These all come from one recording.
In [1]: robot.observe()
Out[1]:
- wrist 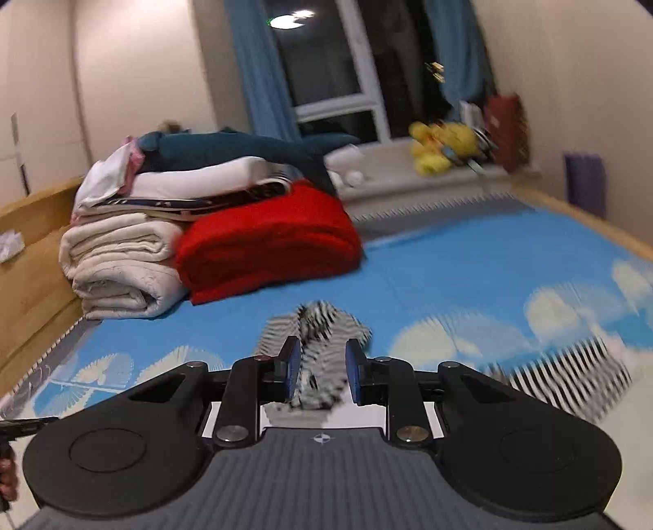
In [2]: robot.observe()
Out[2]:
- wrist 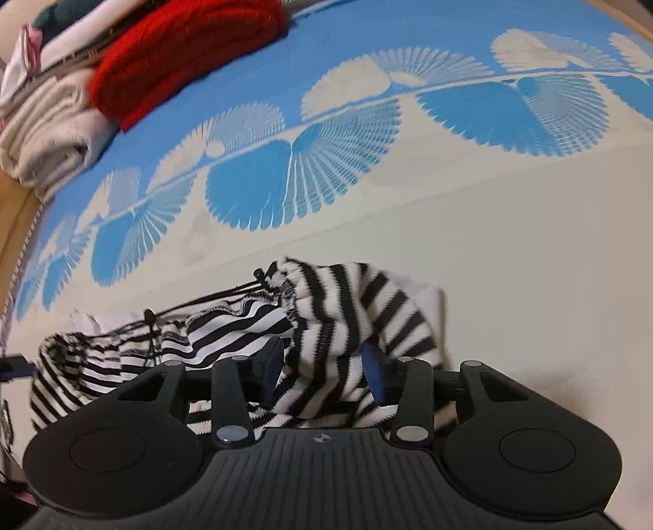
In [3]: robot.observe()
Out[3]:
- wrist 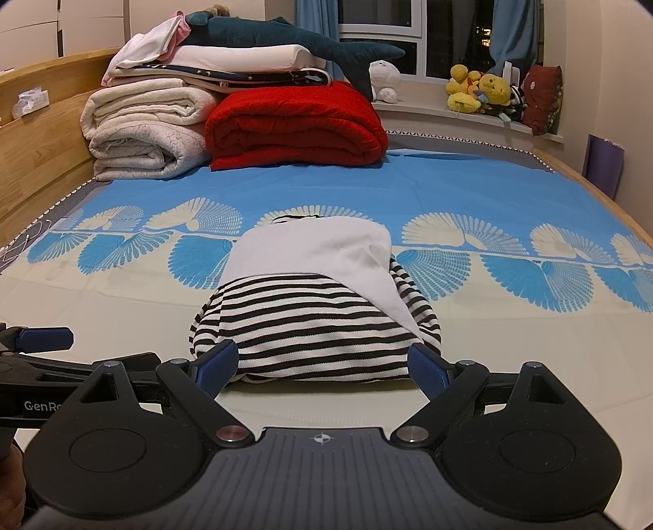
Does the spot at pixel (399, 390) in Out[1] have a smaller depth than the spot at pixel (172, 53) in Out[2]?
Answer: yes
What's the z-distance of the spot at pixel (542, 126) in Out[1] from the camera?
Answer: 99.5 cm
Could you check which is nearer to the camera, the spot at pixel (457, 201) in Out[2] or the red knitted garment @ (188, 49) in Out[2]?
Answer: the spot at pixel (457, 201) in Out[2]
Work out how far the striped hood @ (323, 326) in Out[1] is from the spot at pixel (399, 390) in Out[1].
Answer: 57.0 cm
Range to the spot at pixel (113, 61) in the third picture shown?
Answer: 79.3 cm
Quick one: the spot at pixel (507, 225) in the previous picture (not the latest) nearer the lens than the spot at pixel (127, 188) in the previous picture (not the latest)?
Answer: yes
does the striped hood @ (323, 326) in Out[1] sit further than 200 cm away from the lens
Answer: no
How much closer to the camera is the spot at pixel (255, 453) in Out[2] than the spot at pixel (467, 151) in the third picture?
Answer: 101.6 cm
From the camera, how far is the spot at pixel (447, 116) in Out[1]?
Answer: 168.9 cm
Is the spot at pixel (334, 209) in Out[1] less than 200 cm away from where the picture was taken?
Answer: yes
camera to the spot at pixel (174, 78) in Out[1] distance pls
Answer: 111.1 cm
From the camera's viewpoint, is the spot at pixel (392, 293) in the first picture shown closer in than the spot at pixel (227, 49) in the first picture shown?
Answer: yes
